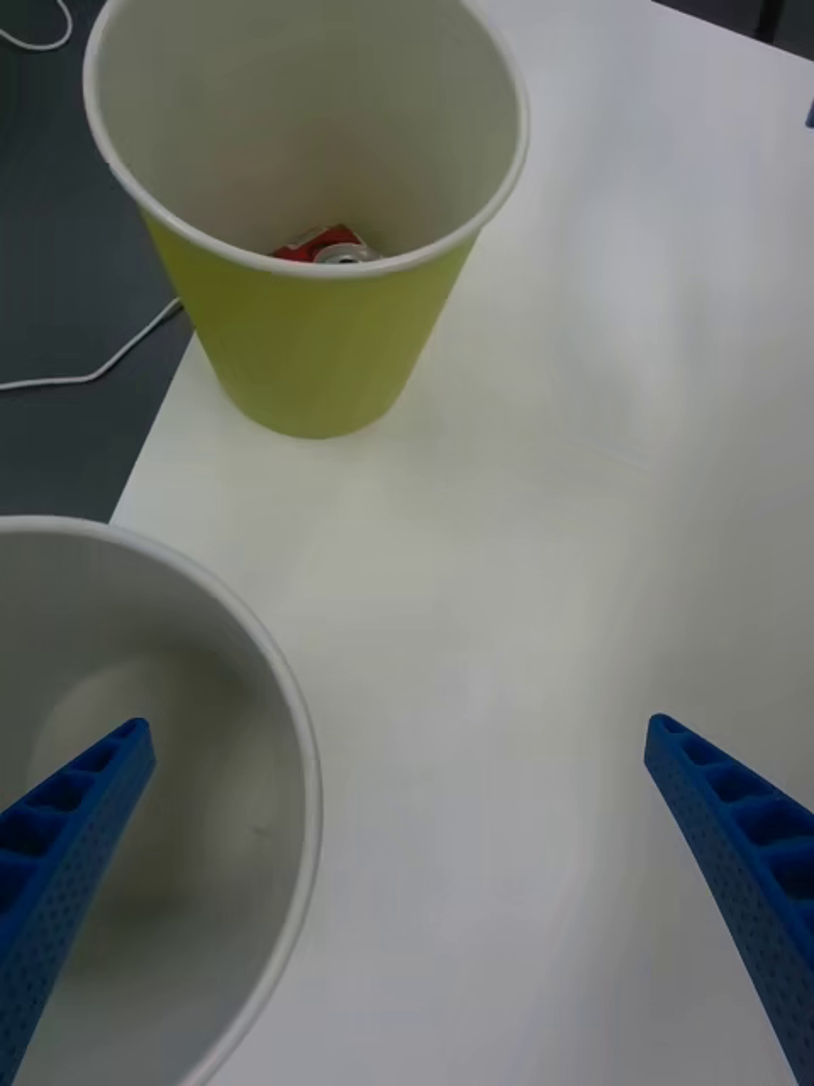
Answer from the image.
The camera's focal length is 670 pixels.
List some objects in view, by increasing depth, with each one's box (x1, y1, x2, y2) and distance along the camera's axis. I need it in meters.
- yellow-green bucket: [85, 0, 527, 438], 0.413 m
- red soda can: [271, 224, 380, 265], 0.479 m
- white cable: [0, 299, 181, 394], 1.376 m

